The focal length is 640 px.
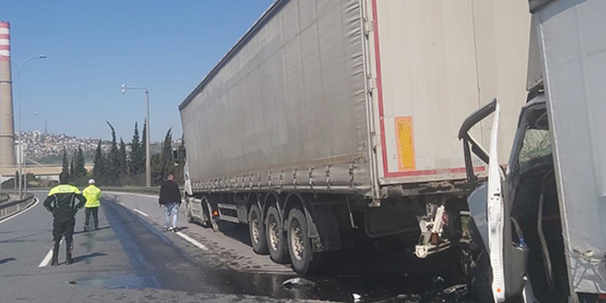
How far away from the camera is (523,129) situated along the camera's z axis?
538 centimetres

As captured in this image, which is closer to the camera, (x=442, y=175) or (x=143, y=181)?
(x=442, y=175)

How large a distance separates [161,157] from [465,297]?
217 feet

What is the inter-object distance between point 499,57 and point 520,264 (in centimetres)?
305

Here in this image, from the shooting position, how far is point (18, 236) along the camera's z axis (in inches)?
704

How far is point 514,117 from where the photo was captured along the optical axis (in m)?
7.41

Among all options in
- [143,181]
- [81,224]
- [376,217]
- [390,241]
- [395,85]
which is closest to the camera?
[395,85]

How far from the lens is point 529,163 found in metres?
5.37

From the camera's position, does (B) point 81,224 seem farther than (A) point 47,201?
Yes

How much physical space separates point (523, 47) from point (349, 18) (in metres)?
2.03

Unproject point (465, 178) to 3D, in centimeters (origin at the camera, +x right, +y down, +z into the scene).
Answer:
(175, 30, 702)

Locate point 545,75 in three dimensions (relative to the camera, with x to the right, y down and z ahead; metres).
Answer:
(1.75, -0.55, 4.72)

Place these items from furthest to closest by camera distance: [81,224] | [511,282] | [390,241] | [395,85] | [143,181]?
1. [143,181]
2. [81,224]
3. [390,241]
4. [395,85]
5. [511,282]

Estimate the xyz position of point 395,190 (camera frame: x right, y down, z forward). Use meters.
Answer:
(0.98, 0.41, 6.81)

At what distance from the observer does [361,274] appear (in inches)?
374

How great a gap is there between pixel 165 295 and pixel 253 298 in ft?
4.01

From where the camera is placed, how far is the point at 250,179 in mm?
11657

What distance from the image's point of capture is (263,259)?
11.5 m

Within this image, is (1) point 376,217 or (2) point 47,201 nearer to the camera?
(1) point 376,217

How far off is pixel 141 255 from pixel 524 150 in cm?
899

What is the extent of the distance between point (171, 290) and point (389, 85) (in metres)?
4.18

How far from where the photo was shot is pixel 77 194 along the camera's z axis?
11.7m

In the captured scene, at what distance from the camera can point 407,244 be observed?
35.7 feet
